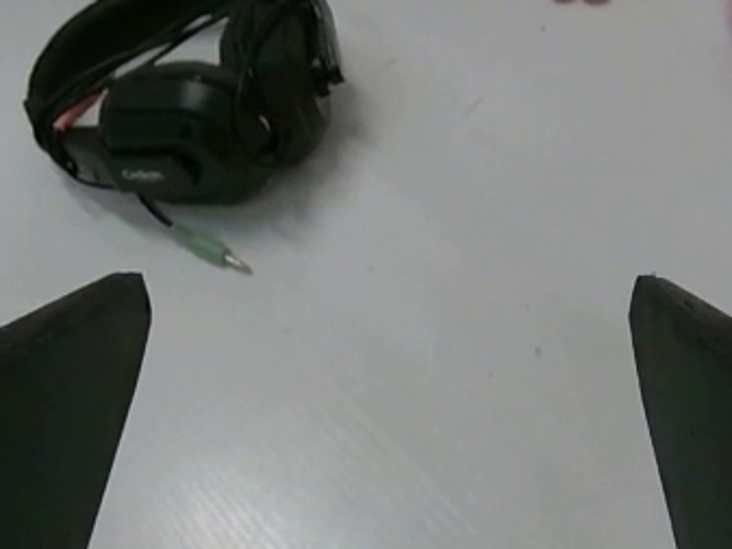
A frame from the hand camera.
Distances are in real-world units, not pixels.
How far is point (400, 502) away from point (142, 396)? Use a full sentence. Taking depth into account, point (400, 502) and point (142, 396) are 5 inches apart.
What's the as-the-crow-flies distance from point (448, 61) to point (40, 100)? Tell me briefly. Straight-line distance, point (448, 61) to point (40, 100): 9 inches.
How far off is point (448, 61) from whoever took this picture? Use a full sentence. Seen from the camera, point (448, 61) lies at a depth of 19 inches.
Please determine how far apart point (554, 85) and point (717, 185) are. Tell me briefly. The estimated distance from point (717, 185) to point (554, 85) is 4 inches.
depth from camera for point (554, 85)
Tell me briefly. Point (554, 85) sits 18 inches from the camera.
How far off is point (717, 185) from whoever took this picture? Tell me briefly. The picture puts point (717, 185) at a depth of 16 inches.
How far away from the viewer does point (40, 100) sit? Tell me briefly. The depth of point (40, 100) is 18 inches.
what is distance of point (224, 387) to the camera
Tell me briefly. The distance from the camera to point (224, 387) is 15 inches.
